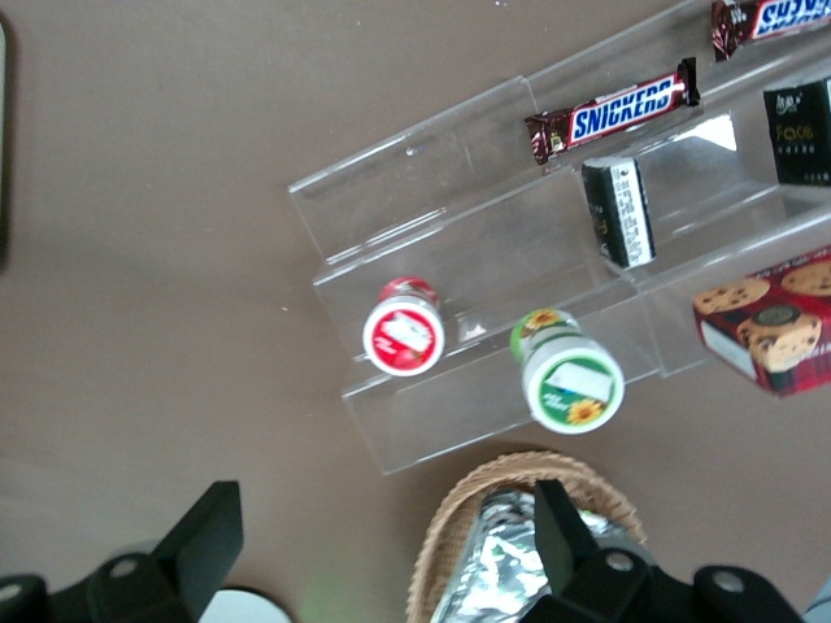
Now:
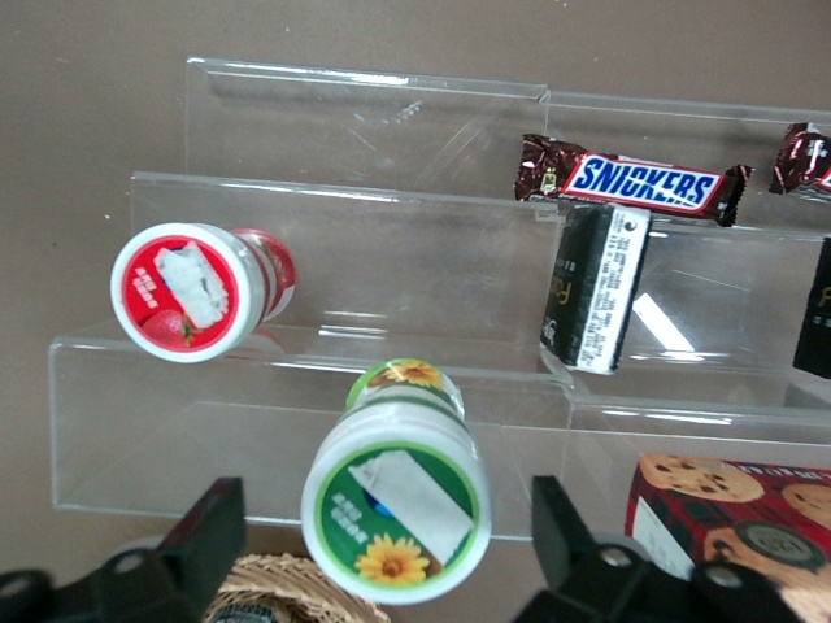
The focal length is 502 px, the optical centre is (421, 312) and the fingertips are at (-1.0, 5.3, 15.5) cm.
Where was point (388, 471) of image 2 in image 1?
[564, 374]
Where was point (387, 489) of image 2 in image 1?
[566, 382]
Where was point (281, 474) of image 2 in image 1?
[493, 404]
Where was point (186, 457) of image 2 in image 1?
[438, 419]
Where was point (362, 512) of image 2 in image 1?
[560, 396]
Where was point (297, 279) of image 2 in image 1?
[435, 292]
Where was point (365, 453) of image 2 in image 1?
[549, 372]
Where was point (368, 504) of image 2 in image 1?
[560, 392]
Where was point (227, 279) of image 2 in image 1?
[423, 320]
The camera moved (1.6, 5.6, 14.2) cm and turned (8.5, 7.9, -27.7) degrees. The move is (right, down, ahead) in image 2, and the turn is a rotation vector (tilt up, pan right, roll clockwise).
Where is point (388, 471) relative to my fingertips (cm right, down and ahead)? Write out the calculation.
Same point in image 1: (564, 374)
Lens distortion: small
With the camera's turn undone = (564, 374) rotated by (-8.5, -7.9, 27.7) degrees = (435, 491)
Disparity in x = 435 - 388 = 47 px
Pixels from centre = 435 - 421 = 14 px
Depth = (focal length * move right - pixels from centre * move ahead) / disparity = (502 * 1.6 - 14 * 14.2) / 47 = (803.2 - 198.8) / 47 = 604.4 / 47 = 12.9 cm
Right of the camera = (x - centre x) * depth / focal length = (388 - 421) * 12.9 / 502 = -0.8 cm
Down from the camera = (y - centre y) * depth / focal length = (471 - 312) * 12.9 / 502 = 4.1 cm
From the fingertips = (right, down, depth) - fingertips = (-0.8, 4.1, 12.9) - (-1.0, 5.3, 15.5) = (0.2, -1.2, -2.6) cm
Between the fingers? maybe
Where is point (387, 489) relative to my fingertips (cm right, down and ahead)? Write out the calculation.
Same point in image 1: (566, 382)
Lens distortion: small
With the camera's turn undone = (566, 382) rotated by (-8.5, -7.9, 27.7) degrees = (433, 499)
Disparity in x = 433 - 387 = 46 px
Pixels from centre = 433 - 421 = 12 px
Depth = (focal length * move right - pixels from centre * move ahead) / disparity = (502 * 1.6 - 12 * 14.2) / 46 = (803.2 - 170.4) / 46 = 632.8 / 46 = 13.8 cm
Right of the camera = (x - centre x) * depth / focal length = (387 - 421) * 13.8 / 502 = -0.9 cm
Down from the camera = (y - centre y) * depth / focal length = (489 - 312) * 13.8 / 502 = 4.9 cm
From the fingertips = (right, down, depth) - fingertips = (-0.9, 4.9, 13.8) - (-1.0, 5.3, 15.5) = (0.1, -0.4, -1.7) cm
Between the fingers? yes
